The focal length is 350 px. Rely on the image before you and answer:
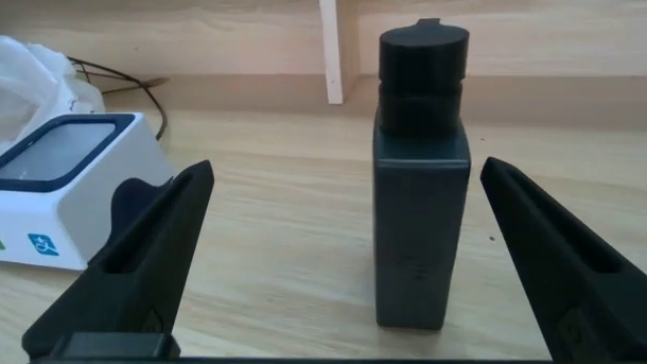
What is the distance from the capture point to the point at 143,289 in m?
0.074

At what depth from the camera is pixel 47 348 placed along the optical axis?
0.196 feet

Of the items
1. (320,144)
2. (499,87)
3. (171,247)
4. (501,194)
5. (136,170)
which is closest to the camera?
(171,247)

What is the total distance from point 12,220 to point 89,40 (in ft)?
1.793

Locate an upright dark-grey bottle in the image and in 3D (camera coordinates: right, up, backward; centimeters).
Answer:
(421, 206), at (3.5, -0.9, -12.4)

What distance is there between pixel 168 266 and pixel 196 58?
56.2 centimetres

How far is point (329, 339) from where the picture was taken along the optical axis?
17.7cm

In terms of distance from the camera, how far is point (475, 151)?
30.5 cm

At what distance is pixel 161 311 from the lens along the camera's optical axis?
0.083 metres

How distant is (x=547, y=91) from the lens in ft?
1.240

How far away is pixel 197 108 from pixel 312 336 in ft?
1.218

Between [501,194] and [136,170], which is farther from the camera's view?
[136,170]

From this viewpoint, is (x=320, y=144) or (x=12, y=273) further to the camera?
(x=320, y=144)

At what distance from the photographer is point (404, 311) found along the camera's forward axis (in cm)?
16.8

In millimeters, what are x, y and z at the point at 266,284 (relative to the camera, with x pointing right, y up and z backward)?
(-35, -63, -211)

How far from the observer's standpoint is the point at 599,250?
0.081 meters

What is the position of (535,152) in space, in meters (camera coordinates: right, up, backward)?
(0.181, 0.025, -0.295)

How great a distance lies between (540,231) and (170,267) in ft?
0.317
